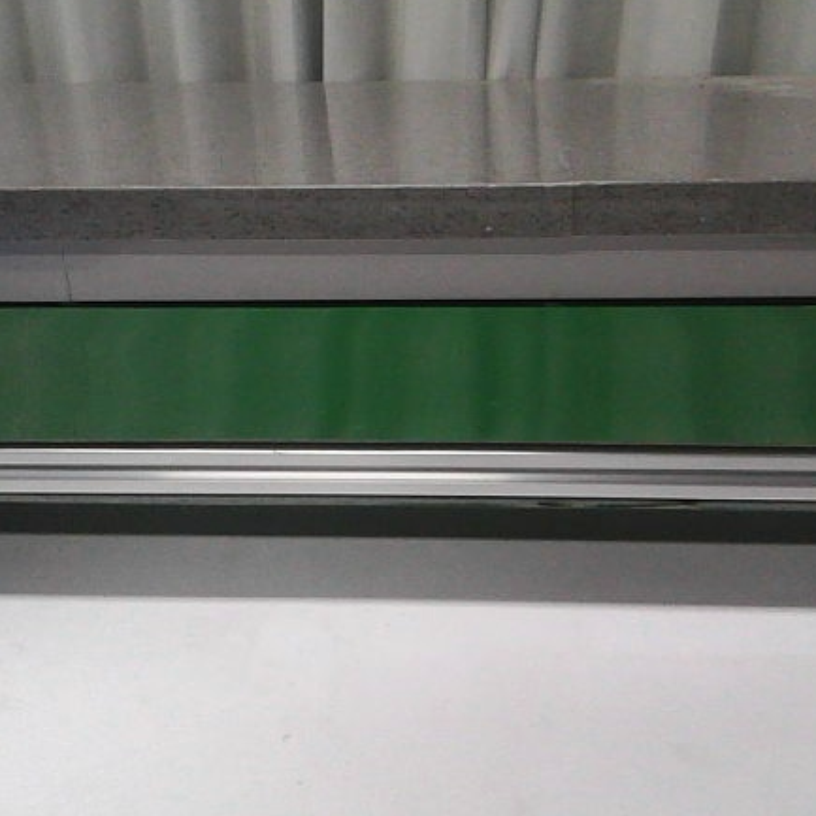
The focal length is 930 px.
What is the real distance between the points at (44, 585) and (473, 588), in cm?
18.1
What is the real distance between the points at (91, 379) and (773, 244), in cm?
48.7
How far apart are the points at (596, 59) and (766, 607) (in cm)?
103.5
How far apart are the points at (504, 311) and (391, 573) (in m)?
0.155
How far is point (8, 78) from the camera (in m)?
1.279
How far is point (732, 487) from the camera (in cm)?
35.8
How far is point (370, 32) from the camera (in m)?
1.236
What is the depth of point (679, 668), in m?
0.338
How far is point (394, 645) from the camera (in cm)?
35.3
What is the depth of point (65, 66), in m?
1.294
